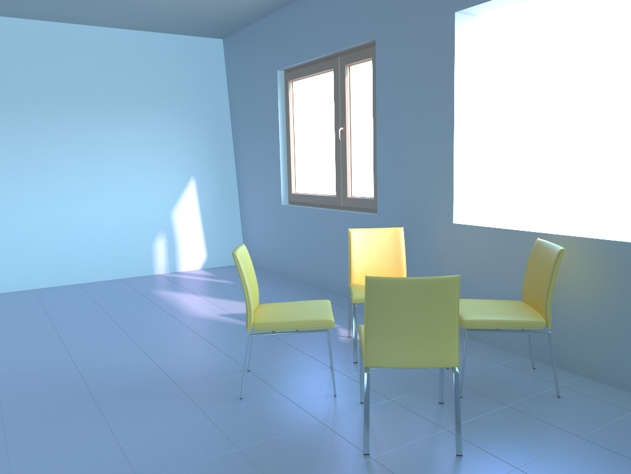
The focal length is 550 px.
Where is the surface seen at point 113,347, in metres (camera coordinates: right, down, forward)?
(-1.26, 0.69, 3.41)

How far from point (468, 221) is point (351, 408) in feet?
5.10

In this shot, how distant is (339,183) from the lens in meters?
4.54

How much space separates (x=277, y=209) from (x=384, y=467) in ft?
11.8

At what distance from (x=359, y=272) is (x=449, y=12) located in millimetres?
1664

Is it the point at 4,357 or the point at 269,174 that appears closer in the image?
the point at 4,357

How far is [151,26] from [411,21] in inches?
120

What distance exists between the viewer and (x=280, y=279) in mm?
5298

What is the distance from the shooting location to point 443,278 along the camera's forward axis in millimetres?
1962

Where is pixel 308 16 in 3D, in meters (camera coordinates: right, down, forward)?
(-0.06, -1.85, 4.60)

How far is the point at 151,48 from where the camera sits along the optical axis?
5.69 meters

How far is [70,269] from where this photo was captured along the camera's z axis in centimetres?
529

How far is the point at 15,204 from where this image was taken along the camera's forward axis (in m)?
5.00

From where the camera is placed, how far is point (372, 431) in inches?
89.7

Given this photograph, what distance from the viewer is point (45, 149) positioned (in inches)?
202

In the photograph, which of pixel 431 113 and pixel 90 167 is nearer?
pixel 431 113

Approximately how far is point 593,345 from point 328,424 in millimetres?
1400

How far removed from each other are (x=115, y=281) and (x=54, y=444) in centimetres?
330

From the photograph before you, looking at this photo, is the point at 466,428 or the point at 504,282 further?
the point at 504,282

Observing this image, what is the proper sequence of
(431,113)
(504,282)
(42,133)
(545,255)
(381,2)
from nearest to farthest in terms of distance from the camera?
(545,255) → (504,282) → (431,113) → (381,2) → (42,133)

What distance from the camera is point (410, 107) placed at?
366 cm

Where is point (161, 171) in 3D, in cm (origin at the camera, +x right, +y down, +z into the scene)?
(-161, -68, 570)

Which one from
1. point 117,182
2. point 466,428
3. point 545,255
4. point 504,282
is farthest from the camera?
point 117,182
